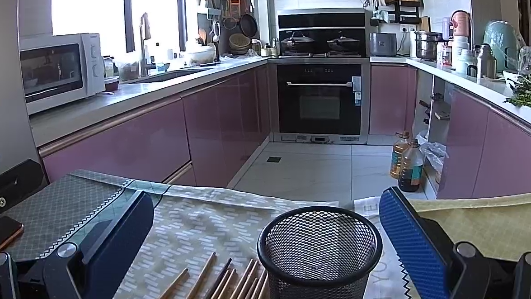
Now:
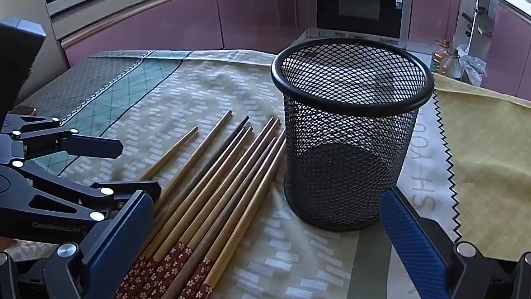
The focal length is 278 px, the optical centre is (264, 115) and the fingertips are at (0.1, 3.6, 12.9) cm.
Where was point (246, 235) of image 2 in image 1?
out of view
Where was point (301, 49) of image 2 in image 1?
[277, 224]
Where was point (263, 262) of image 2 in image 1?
out of view
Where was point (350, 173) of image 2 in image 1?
out of view
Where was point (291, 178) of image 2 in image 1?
out of view
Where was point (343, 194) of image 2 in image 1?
out of view
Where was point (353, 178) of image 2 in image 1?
out of view
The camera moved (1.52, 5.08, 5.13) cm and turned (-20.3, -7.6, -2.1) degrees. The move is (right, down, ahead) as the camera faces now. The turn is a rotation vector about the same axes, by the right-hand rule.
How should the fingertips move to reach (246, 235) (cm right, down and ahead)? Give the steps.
In image 1: out of view, so can't triangulate
Estimated depth ≈ 17.0 cm
Right of the camera ≈ -1.2 cm
Down from the camera ≈ 7.8 cm
From the fingertips = (right, down, depth) - fingertips = (-1.2, 7.8, 17.0) - (0.1, 3.6, 12.9) = (-1.3, 4.2, 4.1) cm
Between the fingers? no
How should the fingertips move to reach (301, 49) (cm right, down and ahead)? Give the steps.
In image 1: (277, 224)
Lens distortion: too large to triangulate
Estimated depth ≈ 17.1 cm
Right of the camera = (x - centre x) * depth / focal length = (301 - 264) * 17.1 / 278 = 2.3 cm
Down from the camera = (y - centre y) * depth / focal length = (49 - 115) * 17.1 / 278 = -4.1 cm
From the fingertips = (right, down, depth) - fingertips = (2.3, -4.1, 17.1) - (0.1, 3.6, 12.9) = (2.2, -7.7, 4.2) cm
Between the fingers? no
